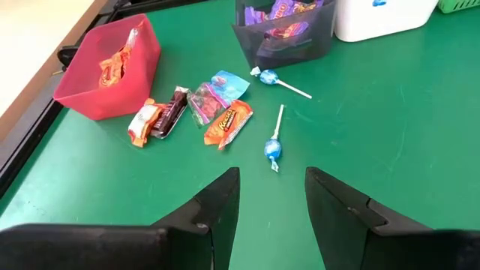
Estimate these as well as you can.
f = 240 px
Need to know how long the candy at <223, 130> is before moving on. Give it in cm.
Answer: 7.0 centimetres
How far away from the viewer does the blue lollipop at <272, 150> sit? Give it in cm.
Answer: 27.5 centimetres
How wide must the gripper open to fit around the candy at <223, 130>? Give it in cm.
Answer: 3.2 centimetres
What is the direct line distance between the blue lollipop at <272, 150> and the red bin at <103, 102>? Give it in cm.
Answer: 26.7 centimetres
